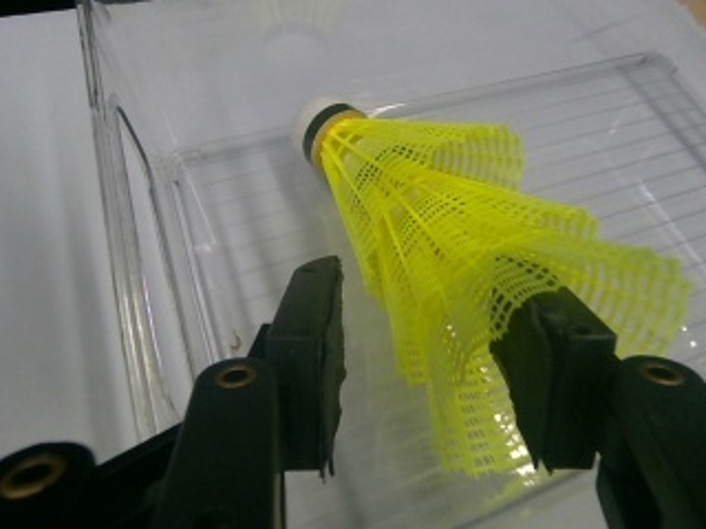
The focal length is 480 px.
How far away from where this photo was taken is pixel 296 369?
0.242ft

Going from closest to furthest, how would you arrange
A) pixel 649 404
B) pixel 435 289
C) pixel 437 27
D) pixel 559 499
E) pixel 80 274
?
pixel 649 404
pixel 435 289
pixel 559 499
pixel 80 274
pixel 437 27

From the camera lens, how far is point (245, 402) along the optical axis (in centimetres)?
6.4

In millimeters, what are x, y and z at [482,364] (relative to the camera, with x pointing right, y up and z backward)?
(27, -21, -99)

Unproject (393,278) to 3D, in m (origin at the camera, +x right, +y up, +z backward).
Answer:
(0.009, -0.003, -0.107)

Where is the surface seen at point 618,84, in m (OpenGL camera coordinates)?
(0.135, 0.091, -0.236)

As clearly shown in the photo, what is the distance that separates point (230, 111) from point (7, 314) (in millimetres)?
113

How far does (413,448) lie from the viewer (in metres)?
0.149

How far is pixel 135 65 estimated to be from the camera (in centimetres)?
21.9

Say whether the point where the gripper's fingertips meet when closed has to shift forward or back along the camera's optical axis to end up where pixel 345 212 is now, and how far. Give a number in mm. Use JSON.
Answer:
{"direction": "forward", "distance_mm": 31}

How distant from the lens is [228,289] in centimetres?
17.1

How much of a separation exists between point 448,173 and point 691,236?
0.129 meters

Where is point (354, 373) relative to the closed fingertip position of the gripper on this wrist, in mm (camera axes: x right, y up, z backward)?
(-14, -30, -48)

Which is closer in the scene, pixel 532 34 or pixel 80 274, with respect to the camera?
pixel 80 274

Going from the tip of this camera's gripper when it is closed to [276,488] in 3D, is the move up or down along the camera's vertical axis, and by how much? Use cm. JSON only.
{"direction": "down", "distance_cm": 1.7}

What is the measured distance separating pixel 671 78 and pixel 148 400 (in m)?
0.283

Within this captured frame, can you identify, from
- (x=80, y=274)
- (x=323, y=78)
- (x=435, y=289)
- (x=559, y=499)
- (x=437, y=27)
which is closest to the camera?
(x=435, y=289)

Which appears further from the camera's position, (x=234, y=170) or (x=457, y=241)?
(x=234, y=170)

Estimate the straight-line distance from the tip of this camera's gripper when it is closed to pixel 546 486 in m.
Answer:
0.085

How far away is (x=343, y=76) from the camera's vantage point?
0.738 feet

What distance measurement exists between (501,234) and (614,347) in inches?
1.29

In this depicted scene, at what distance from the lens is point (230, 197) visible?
189 millimetres

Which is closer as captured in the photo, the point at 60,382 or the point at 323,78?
the point at 60,382

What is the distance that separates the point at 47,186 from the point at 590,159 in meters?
0.225

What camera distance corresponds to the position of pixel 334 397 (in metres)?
0.083

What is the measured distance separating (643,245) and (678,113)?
0.288 ft

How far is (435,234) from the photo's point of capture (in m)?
0.098
